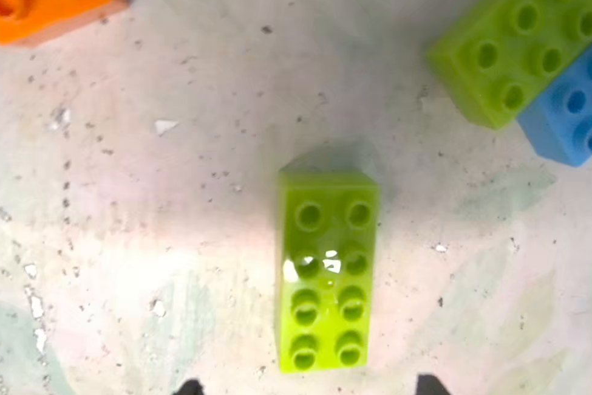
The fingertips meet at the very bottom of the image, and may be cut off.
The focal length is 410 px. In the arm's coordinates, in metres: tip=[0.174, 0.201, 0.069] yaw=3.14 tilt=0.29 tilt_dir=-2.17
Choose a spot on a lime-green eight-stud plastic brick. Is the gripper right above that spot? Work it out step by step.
Lime-green eight-stud plastic brick: pixel (326, 270)
Where the gripper would land: (282, 296)
Error right in the image ≈ 0.015 m
Error up in the image ≈ 0.007 m
Image right, in the arm's axes = (cos(yaw), sin(yaw)) = (cos(3.14), sin(3.14)) = (-1.000, 0.002)
Image up, in the arm's axes = (-sin(yaw), cos(yaw)) = (-0.002, -1.000)
Move = error right * image right + error up * image up = 0.015 * (-1.000, 0.002) + 0.007 * (-0.002, -1.000) = (-0.015, -0.007) m
Target = tip + move = (0.174, 0.201) + (-0.015, -0.007) = (0.159, 0.194) m
Distance to move = sqrt((-0.015)^2 + (-0.007)^2) = 0.017 m
Lined up (within 0.02 m)? 0.017 < 0.02, so yes
